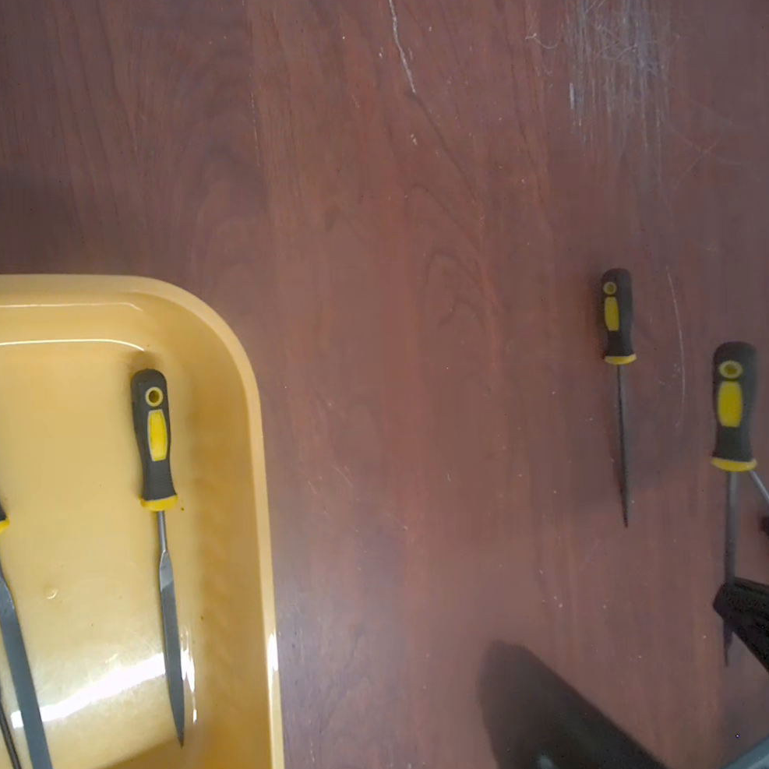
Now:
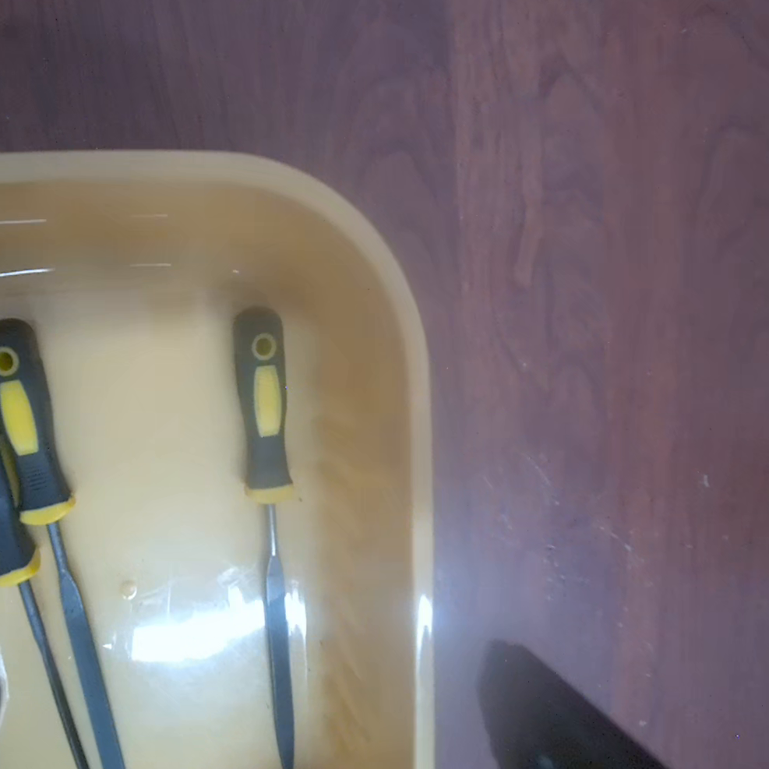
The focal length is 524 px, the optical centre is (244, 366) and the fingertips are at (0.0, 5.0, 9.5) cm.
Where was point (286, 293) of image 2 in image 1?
[168, 357]
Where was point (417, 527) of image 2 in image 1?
[260, 526]
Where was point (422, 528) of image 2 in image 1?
[264, 526]
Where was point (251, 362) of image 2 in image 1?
[144, 407]
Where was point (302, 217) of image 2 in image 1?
[179, 312]
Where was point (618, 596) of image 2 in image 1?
[402, 563]
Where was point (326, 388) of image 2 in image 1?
[200, 425]
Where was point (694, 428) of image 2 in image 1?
[438, 443]
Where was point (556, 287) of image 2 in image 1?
[345, 353]
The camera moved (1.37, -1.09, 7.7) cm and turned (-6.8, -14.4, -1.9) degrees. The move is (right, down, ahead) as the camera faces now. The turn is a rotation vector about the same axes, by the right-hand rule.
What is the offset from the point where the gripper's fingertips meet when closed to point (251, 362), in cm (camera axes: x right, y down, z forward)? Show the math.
In image 1: (144, 407)
Lens distortion: small
Corrected for the turn = (144, 407) rotated by (6.8, 14.4, 1.9) degrees = (277, 343)
Shift in x = 277 - 251 = 26 px
Pixels from centre = 277 - 244 = 33 px
Depth = (focal length × move right - pixels from centre × move ahead) / shift = (524 × 1.37 - 33 × 7.7) / 26 = (717.88 - 254.1) / 26 = 463.78 / 26 = 17.8 cm
Right of the camera = (x - centre x) × depth / focal length = (251 - 244) × 17.8 / 524 = 0.2 cm
Down from the camera = (y - centre y) × depth / focal length = (362 - 366) × 17.8 / 524 = -0.1 cm
Offset = (right, down, depth) - fingertips = (0.2, -0.1, 17.8) - (0.0, 5.0, 9.5) = (0.2, -5.1, 8.3) cm
Between the fingers? no
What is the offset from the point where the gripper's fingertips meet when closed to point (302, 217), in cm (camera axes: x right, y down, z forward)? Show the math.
In image 1: (179, 312)
Lens distortion: small, but non-square pixels can throw off triangulation
Estimated depth ≈ 12.5 cm
Right of the camera ≈ 1.4 cm
Down from the camera ≈ -3.3 cm
Offset = (right, down, depth) - fingertips = (1.4, -3.3, 12.5) - (0.0, 5.0, 9.5) = (1.4, -8.3, 3.0) cm
Between the fingers? no
